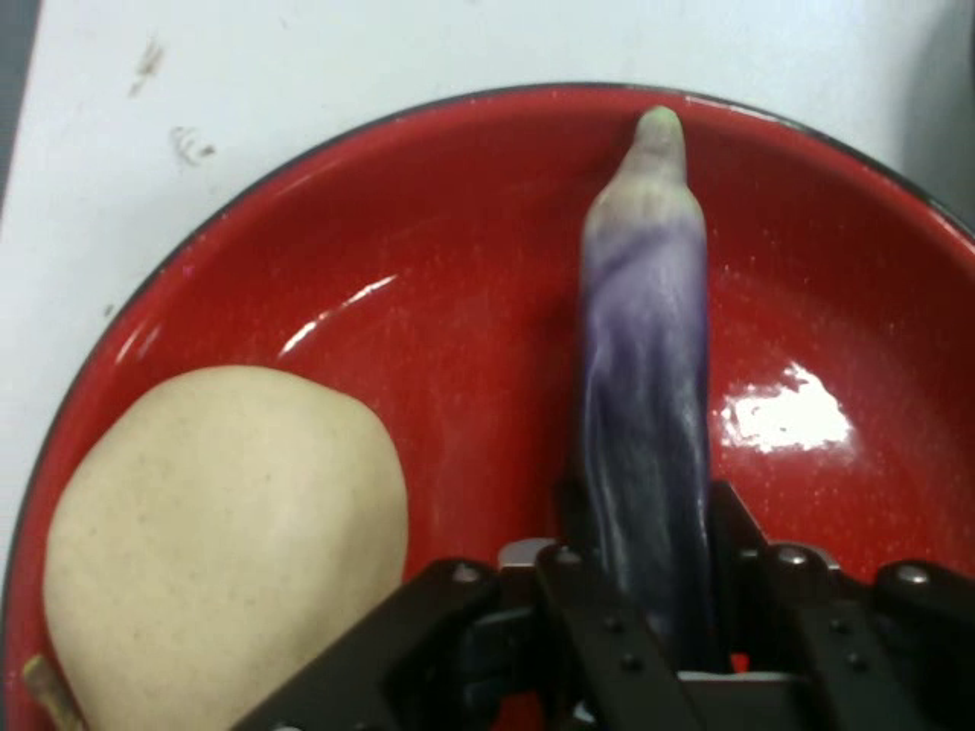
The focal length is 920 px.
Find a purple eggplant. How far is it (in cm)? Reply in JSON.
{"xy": [648, 367], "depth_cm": 17.4}
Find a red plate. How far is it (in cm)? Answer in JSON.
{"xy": [459, 229], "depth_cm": 25.0}
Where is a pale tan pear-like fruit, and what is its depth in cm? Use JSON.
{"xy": [230, 533], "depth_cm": 17.0}
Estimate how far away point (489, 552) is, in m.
0.229
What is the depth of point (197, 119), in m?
0.286
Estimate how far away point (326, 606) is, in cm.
17.3
